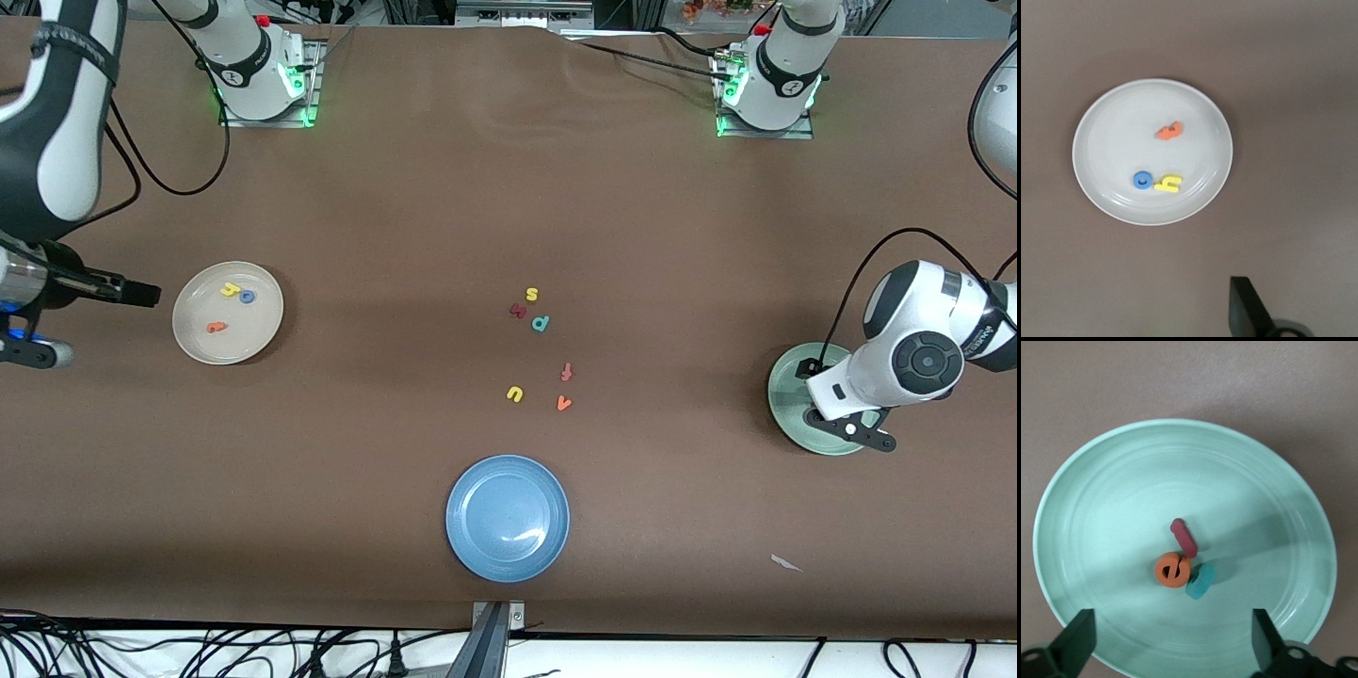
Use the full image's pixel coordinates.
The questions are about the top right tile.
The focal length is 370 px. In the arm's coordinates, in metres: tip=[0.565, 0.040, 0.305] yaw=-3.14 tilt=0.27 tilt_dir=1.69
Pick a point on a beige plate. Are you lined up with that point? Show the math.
Beige plate: pixel (1113, 135)
Going straight down, the gripper lands at: (1129, 106)
Offset right in the image ≈ -0.021 m
Offset up in the image ≈ -0.038 m
Image right, in the arm's axes = (cos(yaw), sin(yaw)) = (cos(-3.14), sin(-3.14)) = (-1.000, -0.002)
Image up, in the arm's axes = (-sin(yaw), cos(yaw)) = (0.002, -1.000)
Move = offset right × image right + offset up × image up = -0.021 × (-1.000, -0.002) + (-0.038) × (0.002, -1.000) = (0.021, 0.038) m
Target = tip + move = (0.565, 0.040) + (0.021, 0.038) = (0.586, 0.078) m
Distance to move = √(0.021² + 0.038²) = 0.043 m
Lined up (within 0.02 m)? 0.043 ≥ 0.02, so no
